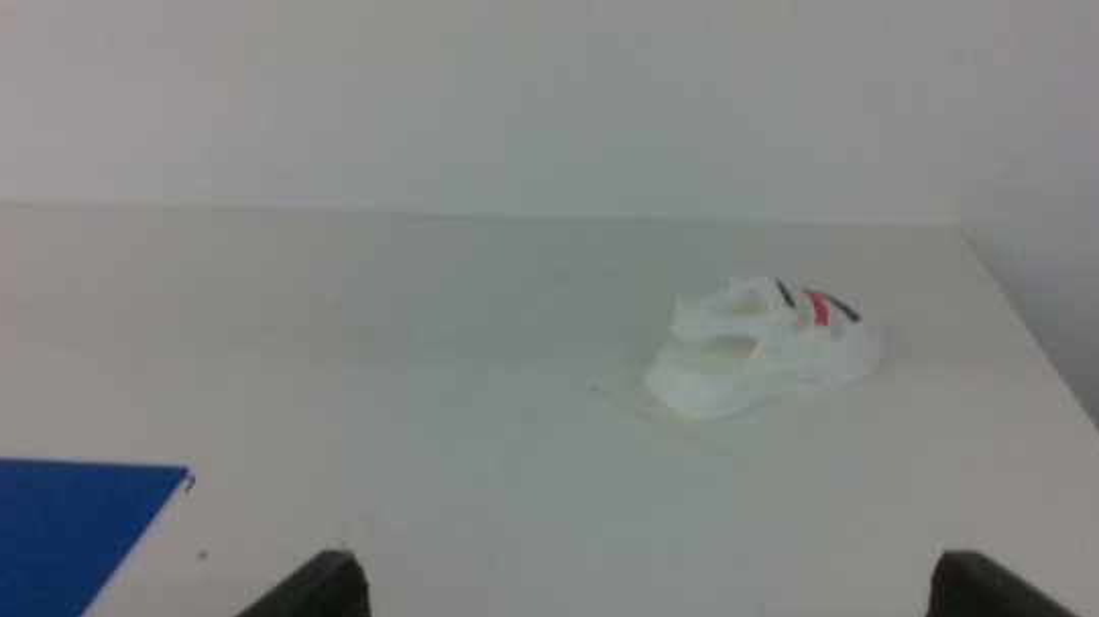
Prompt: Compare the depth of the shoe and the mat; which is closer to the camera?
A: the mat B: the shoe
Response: A

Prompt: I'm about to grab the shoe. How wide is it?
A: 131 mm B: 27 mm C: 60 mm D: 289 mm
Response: C

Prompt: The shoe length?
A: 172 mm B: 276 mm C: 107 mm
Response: C

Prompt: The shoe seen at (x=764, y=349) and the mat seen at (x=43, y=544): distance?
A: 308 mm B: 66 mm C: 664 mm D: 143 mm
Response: A

